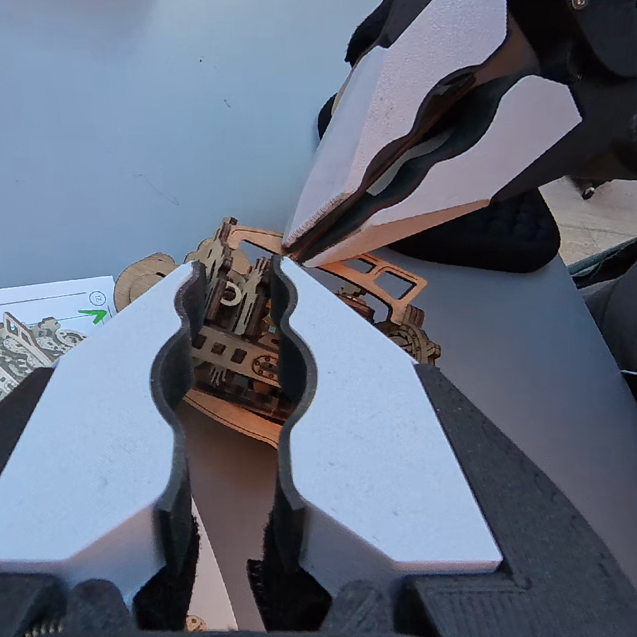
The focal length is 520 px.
- camera depth of pixel column 168, row 131: 26 centimeters.
- nearest to cam (pixel column 287, row 2|pixel column 221, row 330): Pixel column 221, row 330.
- estimated depth of pixel column 370, row 160: 16 centimeters.
- more distant: pixel column 435, row 6 or pixel column 271, row 109: Pixel column 271, row 109.
- camera-to-pixel column 196, row 89 distance: 28 centimeters.
